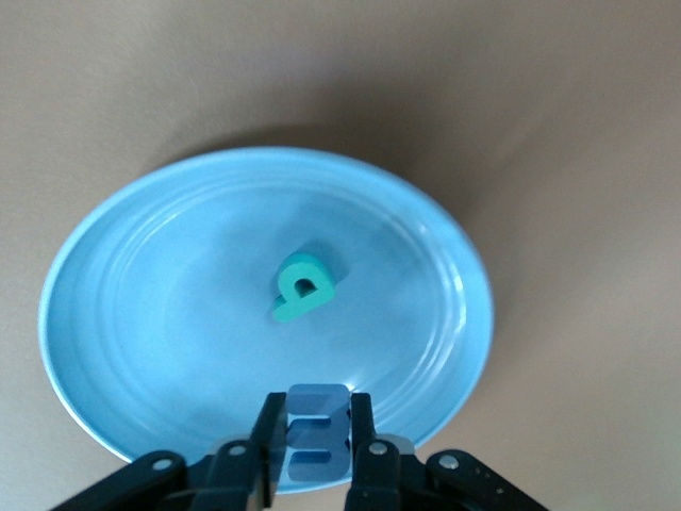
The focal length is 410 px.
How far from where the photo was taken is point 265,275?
18.4 centimetres

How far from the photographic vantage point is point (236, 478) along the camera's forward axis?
10.0 cm

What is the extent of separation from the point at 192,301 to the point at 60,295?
5.0 cm

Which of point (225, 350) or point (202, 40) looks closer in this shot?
point (202, 40)

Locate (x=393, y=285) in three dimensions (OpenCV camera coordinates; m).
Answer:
(0.023, 0.012, 0.193)

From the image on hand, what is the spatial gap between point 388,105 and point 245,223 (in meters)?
0.07

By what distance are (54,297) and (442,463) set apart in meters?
0.15

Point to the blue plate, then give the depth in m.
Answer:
(129,319), 0.186 m

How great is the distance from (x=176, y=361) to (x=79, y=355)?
0.135 ft

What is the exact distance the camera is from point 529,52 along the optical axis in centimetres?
16.0

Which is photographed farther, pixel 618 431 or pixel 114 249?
pixel 618 431

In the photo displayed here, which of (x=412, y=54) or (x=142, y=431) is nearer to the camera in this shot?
(x=412, y=54)

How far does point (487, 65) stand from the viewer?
16.1cm

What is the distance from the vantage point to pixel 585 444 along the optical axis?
287mm

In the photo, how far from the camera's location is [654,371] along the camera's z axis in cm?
25.8

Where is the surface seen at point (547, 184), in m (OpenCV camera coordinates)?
(0.093, -0.035, 0.188)

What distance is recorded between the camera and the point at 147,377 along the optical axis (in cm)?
20.2

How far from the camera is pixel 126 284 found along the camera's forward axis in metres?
0.18
